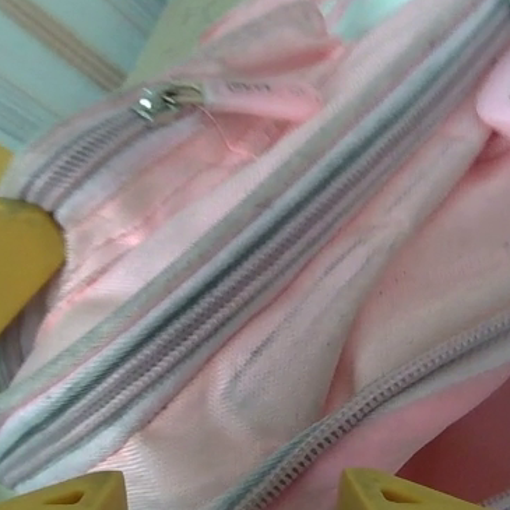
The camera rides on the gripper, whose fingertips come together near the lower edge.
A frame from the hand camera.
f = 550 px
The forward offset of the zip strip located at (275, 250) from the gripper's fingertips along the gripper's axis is 0.05 meters.
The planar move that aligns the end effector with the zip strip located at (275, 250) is 0.01 meters right and 0.02 meters up.
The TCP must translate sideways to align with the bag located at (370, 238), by 0.03 meters right.
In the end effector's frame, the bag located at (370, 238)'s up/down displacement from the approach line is 0.02 meters up.
